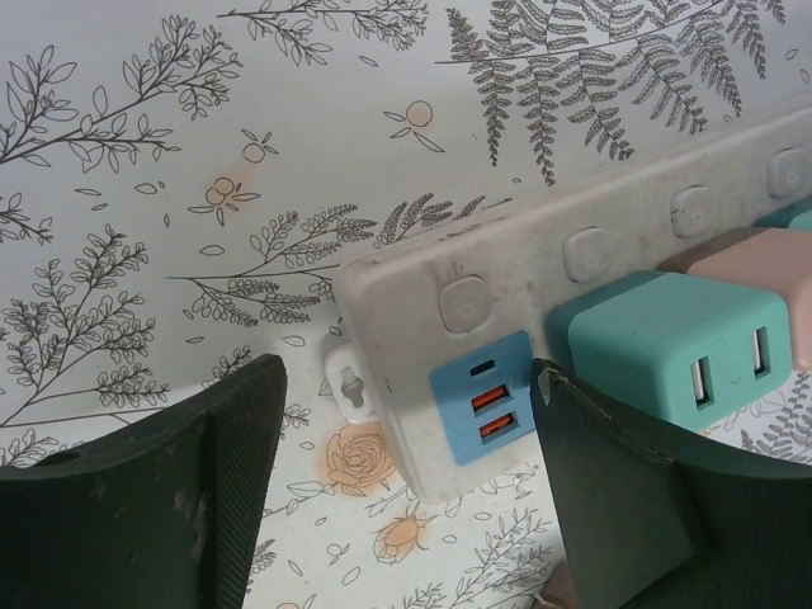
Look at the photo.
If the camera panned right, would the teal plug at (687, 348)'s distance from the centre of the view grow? no
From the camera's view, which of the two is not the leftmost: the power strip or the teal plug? the teal plug
